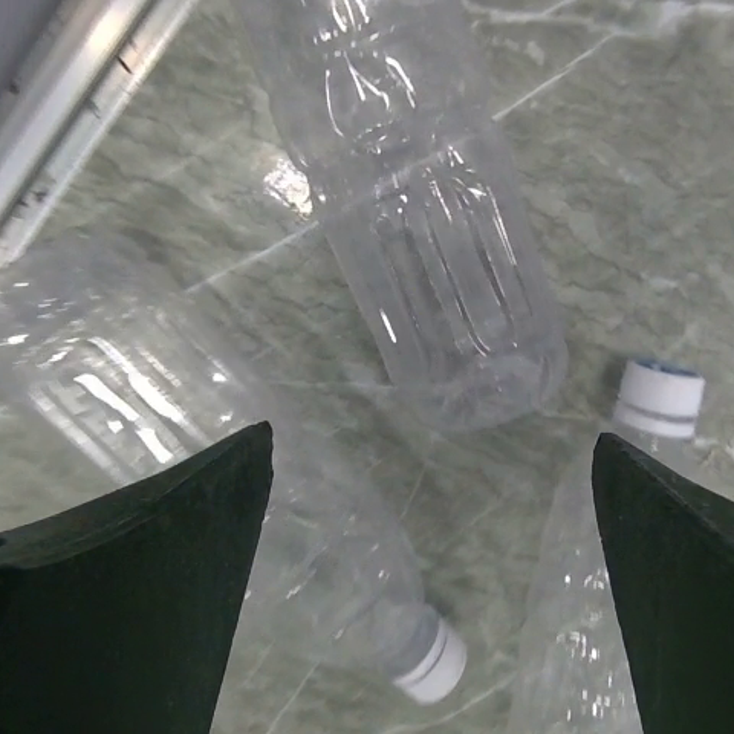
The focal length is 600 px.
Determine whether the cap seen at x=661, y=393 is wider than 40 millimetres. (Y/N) N.
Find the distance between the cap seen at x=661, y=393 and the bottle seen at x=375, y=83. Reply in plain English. About 155 millimetres apart.
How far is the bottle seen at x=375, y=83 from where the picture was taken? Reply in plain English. It's about 219 millimetres away.
